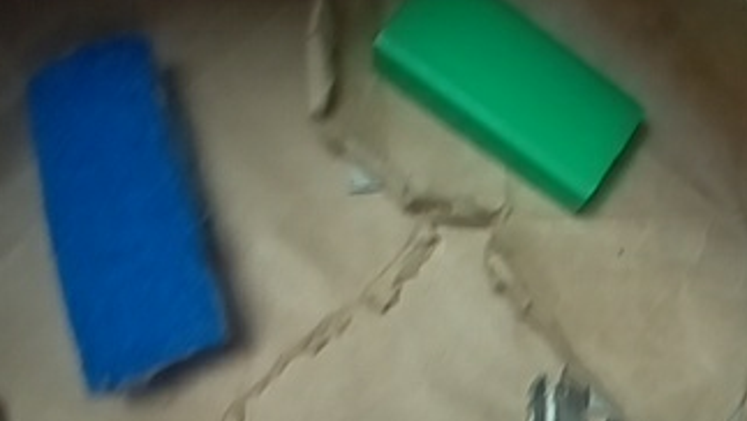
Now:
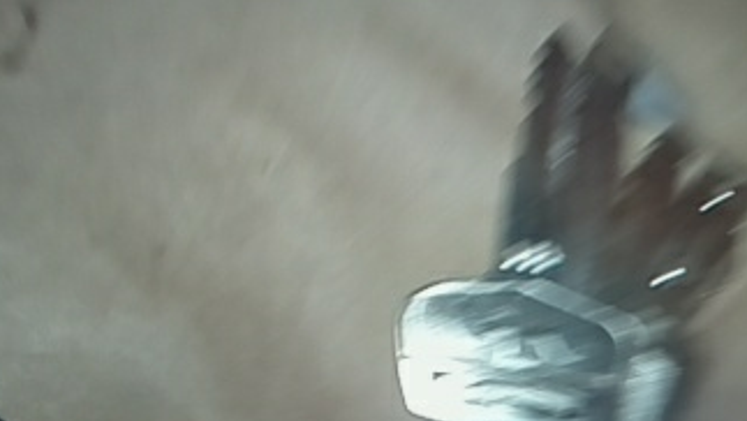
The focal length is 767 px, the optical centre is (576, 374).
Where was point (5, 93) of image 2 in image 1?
out of view
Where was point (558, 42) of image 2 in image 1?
[539, 381]
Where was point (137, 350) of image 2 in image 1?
out of view
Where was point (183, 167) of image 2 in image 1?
out of view
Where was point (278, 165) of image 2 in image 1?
out of view
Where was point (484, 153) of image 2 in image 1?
out of view
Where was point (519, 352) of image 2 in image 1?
out of view
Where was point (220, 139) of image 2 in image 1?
out of view
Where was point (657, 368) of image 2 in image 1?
out of view
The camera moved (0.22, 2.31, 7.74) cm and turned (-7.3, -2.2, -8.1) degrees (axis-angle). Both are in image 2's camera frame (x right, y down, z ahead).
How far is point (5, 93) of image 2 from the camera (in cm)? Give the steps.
In image 1: out of view, so can't triangulate
Depth by eye ≈ 9.0 cm
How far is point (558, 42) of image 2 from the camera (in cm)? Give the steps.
In image 1: (539, 381)
Lens distortion: small
With the camera's turn undone = (539, 381) rotated by (7.3, 2.2, 8.1) degrees = (575, 280)
Parallax in y = 280 - 42 = 238 px
Pixels from centre = 280 - 374 = -94 px
Depth = (focal length * move down - pixels from centre * move ahead) / parallax = (767 * 2.31 - (-94) * 7.74) / 238 = (1771.77 - (-727.56)) / 238 = 2499.33 / 238 = 10.5 cm
